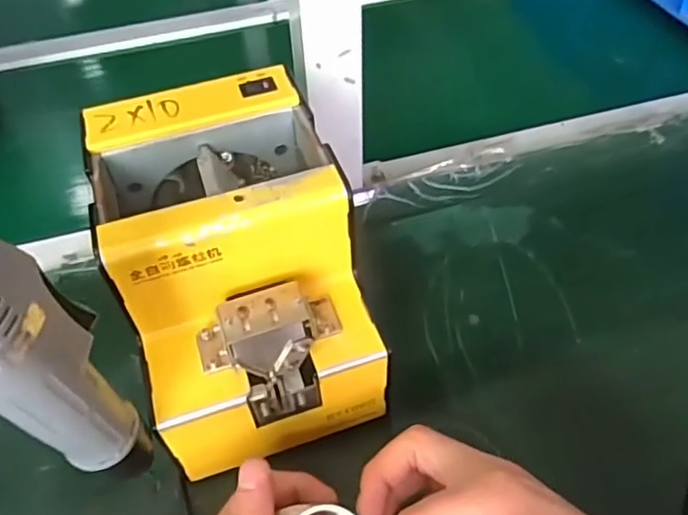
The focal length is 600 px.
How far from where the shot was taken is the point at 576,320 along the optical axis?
414 millimetres

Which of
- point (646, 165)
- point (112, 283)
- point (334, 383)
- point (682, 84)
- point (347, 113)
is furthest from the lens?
point (682, 84)

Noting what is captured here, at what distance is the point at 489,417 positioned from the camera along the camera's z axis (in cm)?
36.7

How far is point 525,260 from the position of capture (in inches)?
17.74

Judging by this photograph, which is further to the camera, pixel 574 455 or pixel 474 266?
pixel 474 266

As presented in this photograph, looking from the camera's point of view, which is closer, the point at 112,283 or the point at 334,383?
the point at 112,283

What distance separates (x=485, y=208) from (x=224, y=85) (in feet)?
0.77

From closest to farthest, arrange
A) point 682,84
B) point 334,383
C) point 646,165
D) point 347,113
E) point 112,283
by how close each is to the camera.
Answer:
point 112,283 → point 334,383 → point 347,113 → point 646,165 → point 682,84

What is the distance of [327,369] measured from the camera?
0.31 meters

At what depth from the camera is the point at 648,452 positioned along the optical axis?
0.36 m

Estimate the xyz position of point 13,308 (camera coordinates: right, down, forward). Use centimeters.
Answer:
(-9.9, 1.5, 17.8)

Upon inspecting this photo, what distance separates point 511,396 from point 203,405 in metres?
0.20

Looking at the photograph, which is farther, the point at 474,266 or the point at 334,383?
the point at 474,266

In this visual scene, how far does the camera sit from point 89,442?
0.25 metres

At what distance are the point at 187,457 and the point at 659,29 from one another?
0.70 m

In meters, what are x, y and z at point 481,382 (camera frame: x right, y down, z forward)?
(0.089, 0.080, 0.387)

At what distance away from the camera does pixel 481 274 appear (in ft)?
1.46

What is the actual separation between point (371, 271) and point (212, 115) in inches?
6.66

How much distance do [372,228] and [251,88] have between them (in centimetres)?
16.0

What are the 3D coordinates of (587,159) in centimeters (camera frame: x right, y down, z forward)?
(20.8, -8.4, 51.4)

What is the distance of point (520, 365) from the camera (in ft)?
1.30

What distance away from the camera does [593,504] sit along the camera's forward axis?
1.096 ft

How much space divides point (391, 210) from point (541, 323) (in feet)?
0.48
